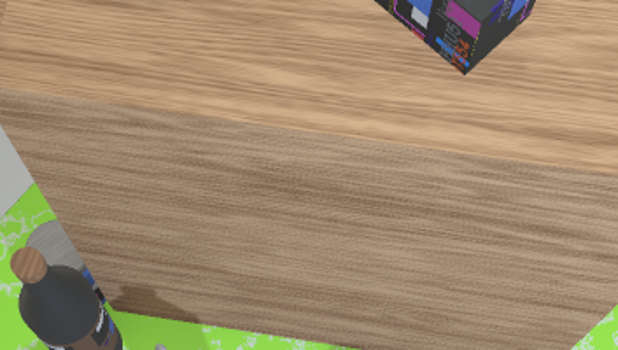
Out of point column 135, row 13 and point column 309, row 238, closest to the camera is point column 135, row 13.
Comparing how far point column 604, row 333 and point column 67, row 97 are from the camera, the farther is point column 604, row 333.
The estimated depth of point column 408, row 340 from the camera is 1.10 meters.
